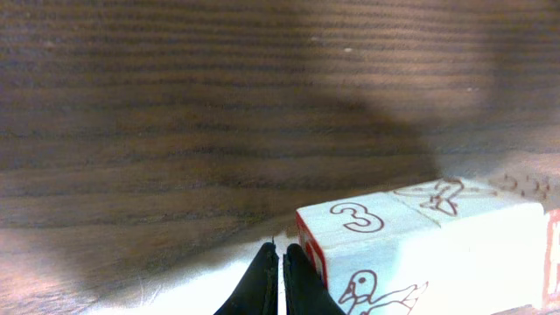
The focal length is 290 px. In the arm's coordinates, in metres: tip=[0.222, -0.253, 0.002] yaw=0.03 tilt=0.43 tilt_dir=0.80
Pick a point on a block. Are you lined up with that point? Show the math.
Block: at (429, 248)
Spot straight below the gripper: (270, 243)
Offset right in the picture ≈ 0.032 m
Offset up in the picture ≈ 0.012 m
Picture right, in the arm's axes = (cos(yaw), sin(yaw)) = (cos(0.03), sin(0.03)) = (1.000, 0.030)
Picture up, in the arm's axes = (-sin(yaw), cos(yaw)) = (-0.030, 1.000)
Move = offset right × picture right + offset up × picture up = 0.032 × (1.000, 0.030) + 0.012 × (-0.030, 1.000) = (0.032, 0.013) m
Target = tip + move = (0.222, -0.253) + (0.032, 0.013) = (0.254, -0.240) m
Distance to move = √(0.032² + 0.013²) = 0.035 m
Lined up (within 0.02 m)? 0.035 ≥ 0.02, so no
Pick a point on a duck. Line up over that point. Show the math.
Duck: at (395, 303)
Spot straight below the gripper: (270, 243)
Offset right in the picture ≈ 0.025 m
Offset up in the picture ≈ -0.004 m
Picture right, in the arm's axes = (cos(yaw), sin(yaw)) = (cos(0.03), sin(0.03)) = (1.000, 0.030)
Picture up, in the arm's axes = (-sin(yaw), cos(yaw)) = (-0.030, 1.000)
Move = offset right × picture right + offset up × picture up = 0.025 × (1.000, 0.030) + (-0.004) × (-0.030, 1.000) = (0.025, -0.003) m
Target = tip + move = (0.222, -0.253) + (0.025, -0.003) = (0.247, -0.256) m
Distance to move = √(0.025² + (-0.003)²) = 0.025 m
Lined up before the move (within 0.02 m)? 0.025 ≥ 0.02, so no
